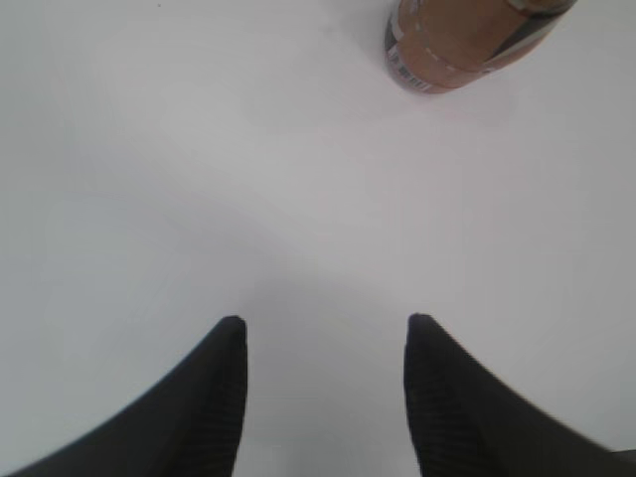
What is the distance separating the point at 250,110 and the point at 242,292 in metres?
0.10

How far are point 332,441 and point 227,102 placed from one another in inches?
7.88

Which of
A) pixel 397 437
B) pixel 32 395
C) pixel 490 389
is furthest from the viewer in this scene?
pixel 397 437

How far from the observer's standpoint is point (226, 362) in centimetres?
9.6

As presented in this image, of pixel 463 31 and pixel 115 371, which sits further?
pixel 115 371

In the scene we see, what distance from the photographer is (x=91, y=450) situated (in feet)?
0.22

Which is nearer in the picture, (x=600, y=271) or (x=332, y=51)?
(x=332, y=51)

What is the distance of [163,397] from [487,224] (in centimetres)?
24.8

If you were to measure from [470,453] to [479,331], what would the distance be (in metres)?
0.23

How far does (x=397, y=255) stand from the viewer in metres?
0.28

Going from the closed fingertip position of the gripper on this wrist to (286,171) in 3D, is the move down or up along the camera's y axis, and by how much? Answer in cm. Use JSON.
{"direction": "up", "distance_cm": 6.0}

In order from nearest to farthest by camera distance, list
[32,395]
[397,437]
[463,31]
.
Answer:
[463,31]
[32,395]
[397,437]

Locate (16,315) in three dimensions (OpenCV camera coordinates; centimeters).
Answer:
(-15.2, 4.7, 24.9)

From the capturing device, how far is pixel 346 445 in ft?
0.94

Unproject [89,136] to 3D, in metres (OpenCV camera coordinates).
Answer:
(-0.116, -0.044, 0.250)

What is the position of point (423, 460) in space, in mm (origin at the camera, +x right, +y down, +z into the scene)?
(22, 50, 105)

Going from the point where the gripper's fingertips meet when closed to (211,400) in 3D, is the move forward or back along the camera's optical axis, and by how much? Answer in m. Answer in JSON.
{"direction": "back", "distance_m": 0.034}

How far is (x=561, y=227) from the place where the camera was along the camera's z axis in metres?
0.30

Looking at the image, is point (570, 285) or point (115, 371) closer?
point (115, 371)

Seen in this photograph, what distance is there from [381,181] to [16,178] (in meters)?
0.19

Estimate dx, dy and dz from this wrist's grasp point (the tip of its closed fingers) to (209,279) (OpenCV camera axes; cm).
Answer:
(-6.1, -0.1, 14.5)

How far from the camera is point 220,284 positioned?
10.50 inches

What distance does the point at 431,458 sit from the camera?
0.324 ft

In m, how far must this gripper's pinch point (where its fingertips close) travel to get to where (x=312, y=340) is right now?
0.16

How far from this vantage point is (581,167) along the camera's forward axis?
30.2 cm

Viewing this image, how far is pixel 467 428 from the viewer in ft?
0.25

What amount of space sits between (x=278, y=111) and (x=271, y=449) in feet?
0.62
